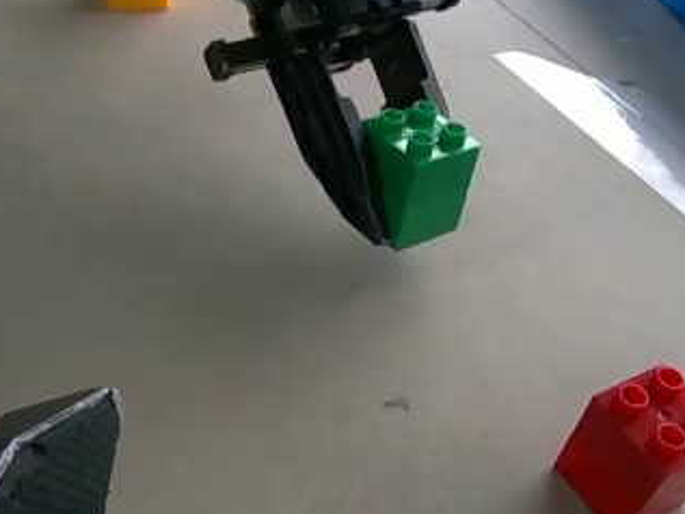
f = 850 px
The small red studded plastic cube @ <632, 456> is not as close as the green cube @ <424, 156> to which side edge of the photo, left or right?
left
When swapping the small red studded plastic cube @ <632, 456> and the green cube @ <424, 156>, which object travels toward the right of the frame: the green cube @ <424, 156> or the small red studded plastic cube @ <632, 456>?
the green cube
